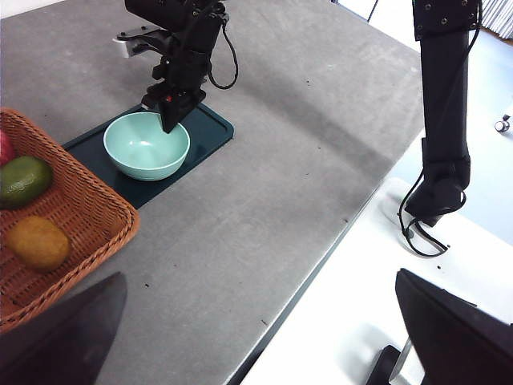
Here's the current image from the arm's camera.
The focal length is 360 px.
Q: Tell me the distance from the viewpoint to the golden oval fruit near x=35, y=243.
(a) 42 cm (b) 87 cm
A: a
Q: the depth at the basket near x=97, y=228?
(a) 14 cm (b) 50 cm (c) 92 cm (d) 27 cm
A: b
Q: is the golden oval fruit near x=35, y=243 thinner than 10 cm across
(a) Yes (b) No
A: a
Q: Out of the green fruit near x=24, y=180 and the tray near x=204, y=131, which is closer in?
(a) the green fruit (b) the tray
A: a
